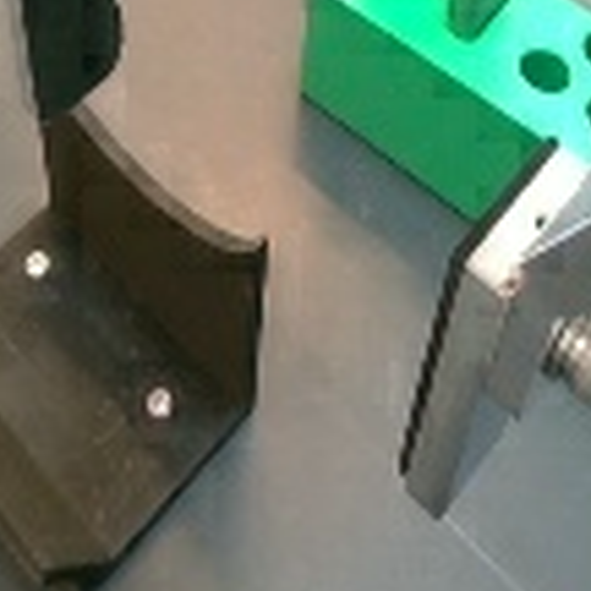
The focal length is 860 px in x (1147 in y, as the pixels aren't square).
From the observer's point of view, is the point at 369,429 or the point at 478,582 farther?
the point at 369,429

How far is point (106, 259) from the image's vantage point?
14.27 inches

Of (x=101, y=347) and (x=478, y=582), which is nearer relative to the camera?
(x=478, y=582)

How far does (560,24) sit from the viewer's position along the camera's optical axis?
15.74 inches

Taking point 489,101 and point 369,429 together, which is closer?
point 369,429

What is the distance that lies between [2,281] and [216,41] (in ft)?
0.528

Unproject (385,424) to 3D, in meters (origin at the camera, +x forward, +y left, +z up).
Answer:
(0.348, -0.036, -0.039)

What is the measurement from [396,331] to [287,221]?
6.5 centimetres

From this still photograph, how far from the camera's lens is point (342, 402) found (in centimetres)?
35.1

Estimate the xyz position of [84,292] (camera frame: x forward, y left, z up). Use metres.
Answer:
(0.357, 0.089, 0.001)

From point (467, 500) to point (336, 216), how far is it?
4.72 inches

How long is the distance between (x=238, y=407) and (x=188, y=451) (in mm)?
24

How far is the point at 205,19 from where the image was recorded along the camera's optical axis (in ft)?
1.520

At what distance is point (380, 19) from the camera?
1.287 ft

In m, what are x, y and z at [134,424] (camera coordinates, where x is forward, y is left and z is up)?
(0.329, 0.063, -0.038)

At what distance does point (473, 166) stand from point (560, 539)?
5.08 inches

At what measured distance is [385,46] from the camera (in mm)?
394

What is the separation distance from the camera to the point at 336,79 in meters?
0.420

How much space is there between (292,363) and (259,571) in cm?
7.3

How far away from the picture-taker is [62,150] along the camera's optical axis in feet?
1.141

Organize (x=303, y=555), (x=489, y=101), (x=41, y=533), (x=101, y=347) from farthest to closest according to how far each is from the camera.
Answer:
(x=489, y=101) → (x=101, y=347) → (x=303, y=555) → (x=41, y=533)

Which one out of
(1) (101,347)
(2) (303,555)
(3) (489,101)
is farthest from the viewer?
(3) (489,101)

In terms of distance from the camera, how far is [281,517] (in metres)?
0.322
